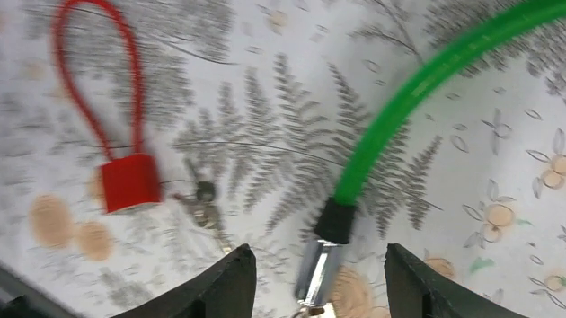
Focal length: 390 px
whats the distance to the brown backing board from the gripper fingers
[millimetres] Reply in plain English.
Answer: I don't see a brown backing board.
Along the approach axis only, how far from the fingertips to the silvery barrel (millimetres)? Reply in plain English.
Answer: 23 mm along the approach axis.
